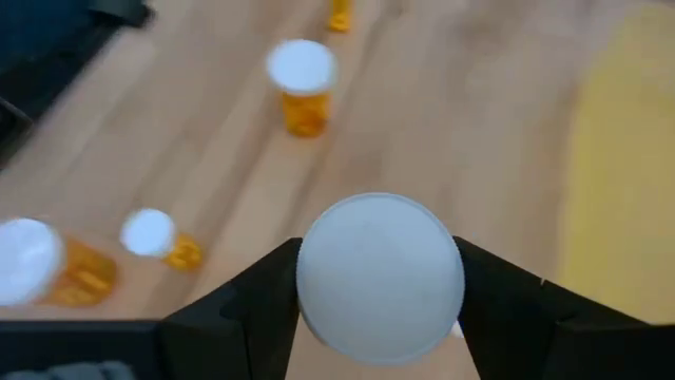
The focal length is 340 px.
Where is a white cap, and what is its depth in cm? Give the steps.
Position in the image: (32, 244)
Edges: (31, 220), (31, 301)
Size in pixels = 301 − 220 = 81 px
Physical size ≈ 4.3 cm
Distance from the camera = focal length × physical size ÷ size in pixels = 340 × 4.3 ÷ 81 = 18.0 cm
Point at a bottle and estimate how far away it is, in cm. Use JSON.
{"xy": [57, 272], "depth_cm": 17.9}
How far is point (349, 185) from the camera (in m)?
0.271
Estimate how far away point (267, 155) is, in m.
0.278
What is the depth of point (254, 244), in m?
0.249
